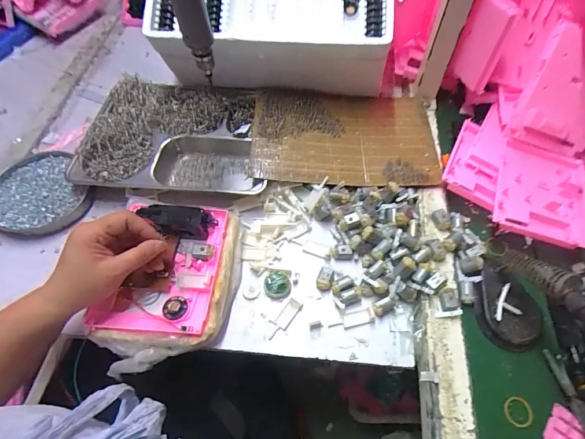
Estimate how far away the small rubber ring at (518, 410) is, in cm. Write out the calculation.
Edges: (518, 396), (518, 428)
Actual size: about 3.7 cm
Size in the image = 428 - 396 = 32 px
Focal length: about 330 px
Distance from the camera = focal length * actual size / size in the image = 330 * 3.7 / 32 = 38.2 cm
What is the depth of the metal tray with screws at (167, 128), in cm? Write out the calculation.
Edges: (67, 171), (267, 182)
Actual size: about 31.4 cm
Size in the image = sqrt((267 - 67)^2 + (182 - 171)^2) = 200 px
Distance from the camera = focal length * actual size / size in the image = 330 * 31.4 / 200 = 51.8 cm
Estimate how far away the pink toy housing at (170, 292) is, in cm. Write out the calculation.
Edges: (90, 329), (228, 211)
Actual size: about 22.0 cm
Size in the image = sqrt((228 - 90)^2 + (329 - 211)^2) = 182 px
Distance from the camera = focal length * actual size / size in the image = 330 * 22.0 / 182 = 39.9 cm
